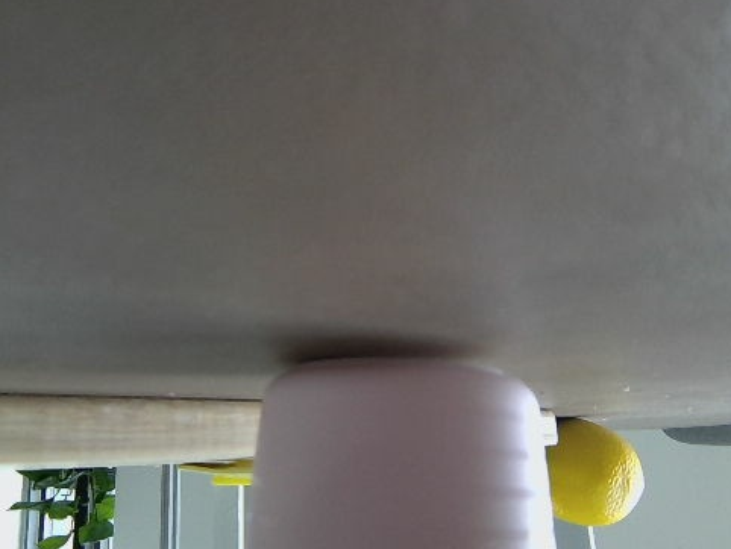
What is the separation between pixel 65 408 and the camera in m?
0.186

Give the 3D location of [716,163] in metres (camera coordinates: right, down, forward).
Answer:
(0.027, -0.008, 0.054)

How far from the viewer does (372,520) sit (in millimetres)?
129

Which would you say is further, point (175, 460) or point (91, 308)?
point (175, 460)

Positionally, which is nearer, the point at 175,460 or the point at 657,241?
the point at 657,241

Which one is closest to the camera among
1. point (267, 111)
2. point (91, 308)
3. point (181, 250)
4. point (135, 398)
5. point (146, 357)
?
point (267, 111)

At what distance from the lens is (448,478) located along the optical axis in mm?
134

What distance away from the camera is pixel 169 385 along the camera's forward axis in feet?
0.577

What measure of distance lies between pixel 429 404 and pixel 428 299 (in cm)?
4.5

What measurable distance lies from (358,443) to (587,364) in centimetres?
7.2

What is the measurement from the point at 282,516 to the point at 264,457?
12 mm

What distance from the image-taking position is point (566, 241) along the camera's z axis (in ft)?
0.239

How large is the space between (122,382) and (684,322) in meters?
0.123

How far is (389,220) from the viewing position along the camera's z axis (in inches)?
2.47

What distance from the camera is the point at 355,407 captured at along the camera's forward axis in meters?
0.133

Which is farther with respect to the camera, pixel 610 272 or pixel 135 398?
pixel 135 398

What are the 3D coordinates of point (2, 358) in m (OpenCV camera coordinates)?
(-0.066, 0.015, 0.124)

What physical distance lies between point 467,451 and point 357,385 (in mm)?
25

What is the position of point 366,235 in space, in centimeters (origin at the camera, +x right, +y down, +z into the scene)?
(0.0, -0.4, 6.7)

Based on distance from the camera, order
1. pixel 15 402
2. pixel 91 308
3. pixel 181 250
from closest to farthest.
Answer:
pixel 181 250
pixel 91 308
pixel 15 402

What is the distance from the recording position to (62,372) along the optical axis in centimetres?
14.3

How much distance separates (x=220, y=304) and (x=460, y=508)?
0.222ft

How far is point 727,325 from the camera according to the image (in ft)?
0.430
